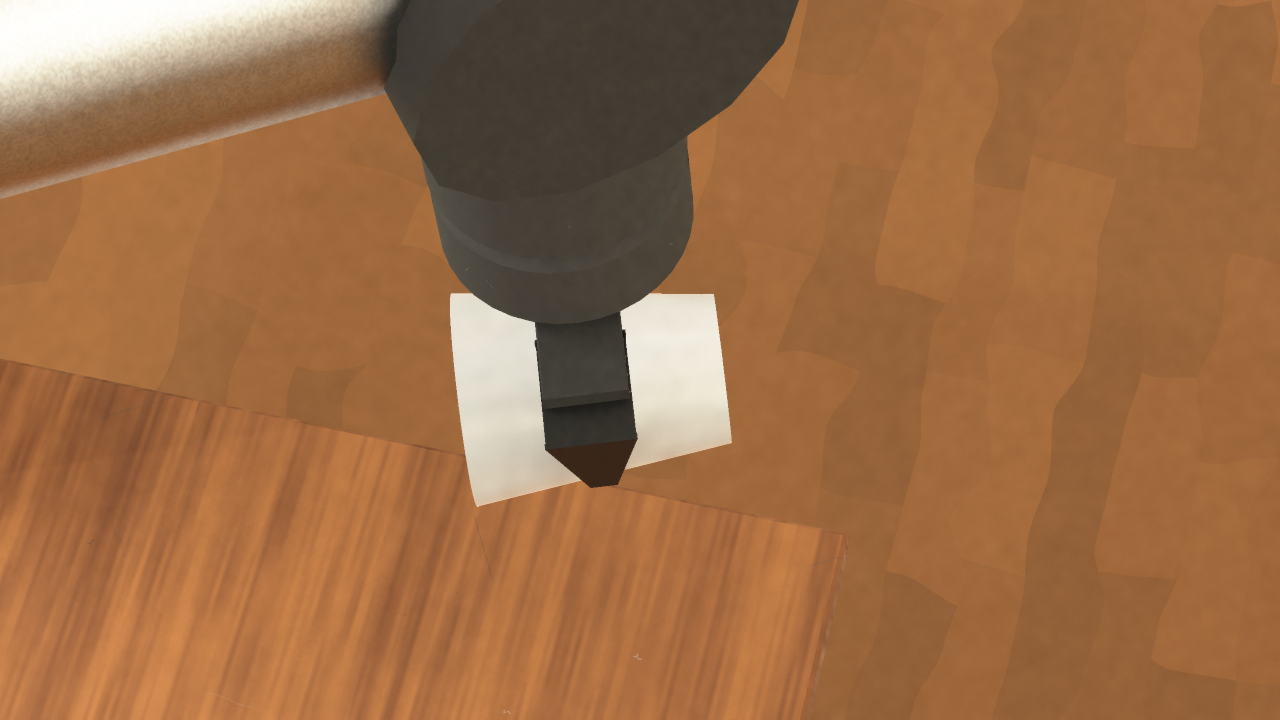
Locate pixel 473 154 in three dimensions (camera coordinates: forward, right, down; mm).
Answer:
(886, -40, -50)

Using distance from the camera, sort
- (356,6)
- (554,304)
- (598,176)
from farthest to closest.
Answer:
(554,304) → (598,176) → (356,6)

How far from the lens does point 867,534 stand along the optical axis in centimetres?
212.5

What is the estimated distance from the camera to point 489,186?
902mm

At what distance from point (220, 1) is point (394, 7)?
44 mm

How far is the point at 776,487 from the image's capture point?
2.140 metres

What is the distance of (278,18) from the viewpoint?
0.840 m

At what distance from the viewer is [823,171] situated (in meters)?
2.246

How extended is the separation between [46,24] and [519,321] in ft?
0.986

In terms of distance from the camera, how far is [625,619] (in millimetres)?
1382

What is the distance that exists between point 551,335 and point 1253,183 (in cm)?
129.2

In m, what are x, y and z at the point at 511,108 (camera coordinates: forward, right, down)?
(0.877, -0.031, -0.060)

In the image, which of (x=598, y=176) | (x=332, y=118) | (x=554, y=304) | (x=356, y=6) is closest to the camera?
(x=356, y=6)

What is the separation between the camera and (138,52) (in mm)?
825

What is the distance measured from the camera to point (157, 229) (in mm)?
2228

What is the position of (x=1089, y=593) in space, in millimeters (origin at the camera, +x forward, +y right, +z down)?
(2106, 258, 134)

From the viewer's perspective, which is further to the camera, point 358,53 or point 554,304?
point 554,304

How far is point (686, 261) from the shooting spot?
2216 millimetres

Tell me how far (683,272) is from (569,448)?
120.8cm

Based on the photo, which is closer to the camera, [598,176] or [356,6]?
[356,6]

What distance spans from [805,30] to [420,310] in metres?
0.310

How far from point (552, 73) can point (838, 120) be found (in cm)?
140.1

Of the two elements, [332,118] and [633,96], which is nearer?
[633,96]
